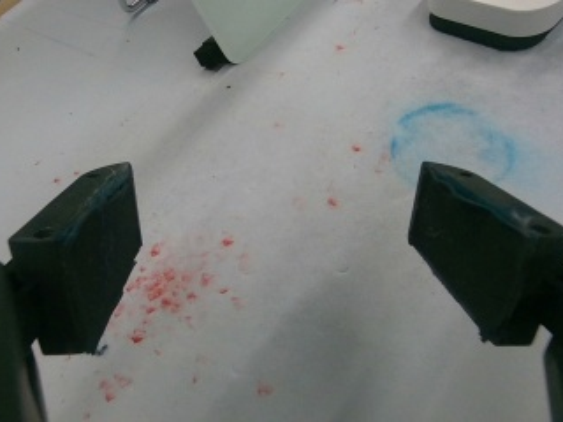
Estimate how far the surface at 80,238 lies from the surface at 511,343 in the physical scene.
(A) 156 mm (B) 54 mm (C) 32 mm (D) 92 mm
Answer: (D) 92 mm
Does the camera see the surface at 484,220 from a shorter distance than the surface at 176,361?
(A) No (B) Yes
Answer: (B) Yes
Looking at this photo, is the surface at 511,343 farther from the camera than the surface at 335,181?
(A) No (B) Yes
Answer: (A) No
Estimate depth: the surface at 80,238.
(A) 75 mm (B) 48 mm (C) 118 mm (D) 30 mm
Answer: (A) 75 mm
